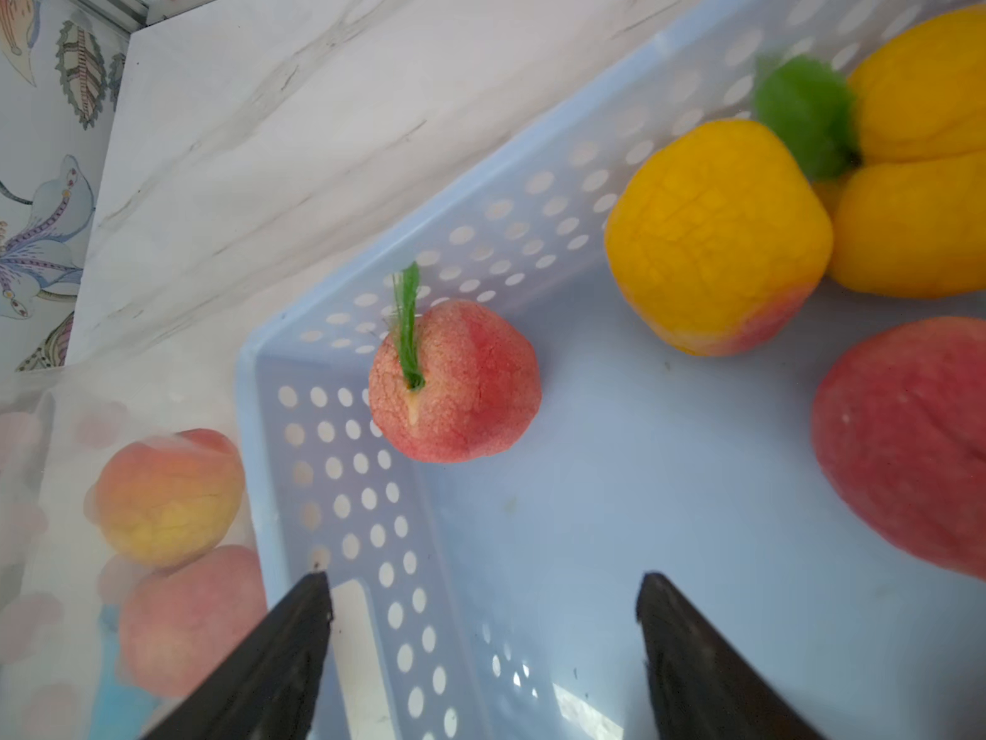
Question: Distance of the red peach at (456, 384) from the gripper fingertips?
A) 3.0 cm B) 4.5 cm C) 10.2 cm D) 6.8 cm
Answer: D) 6.8 cm

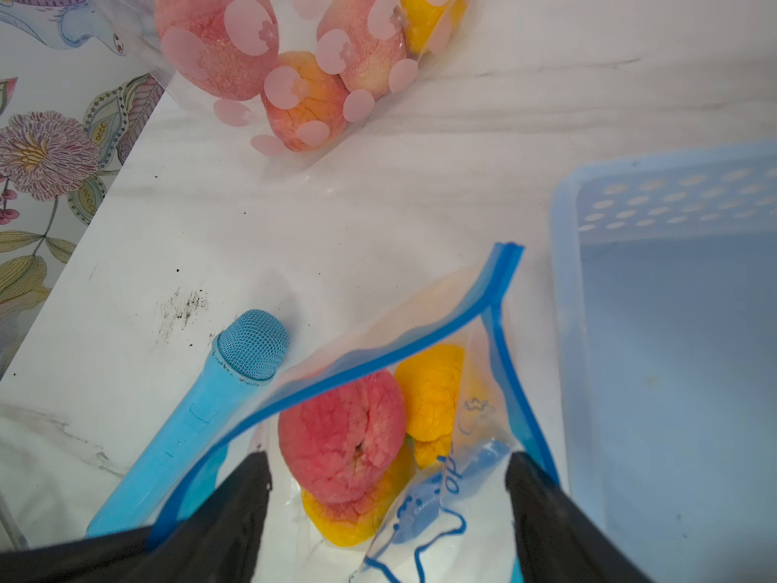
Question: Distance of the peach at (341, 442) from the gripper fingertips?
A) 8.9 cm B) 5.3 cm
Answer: B) 5.3 cm

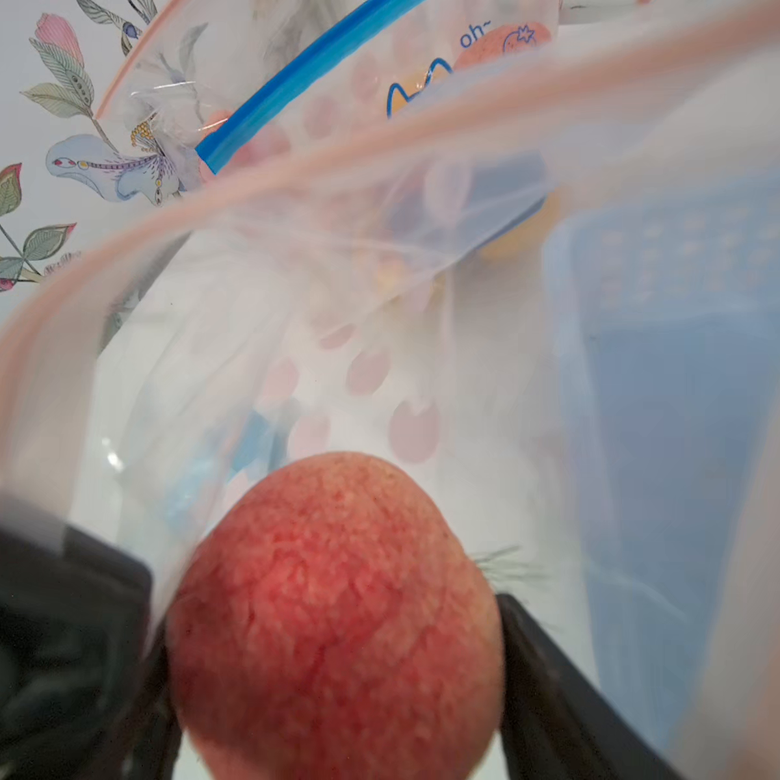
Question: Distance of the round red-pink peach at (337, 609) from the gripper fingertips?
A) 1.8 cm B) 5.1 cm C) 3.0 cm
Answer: C) 3.0 cm

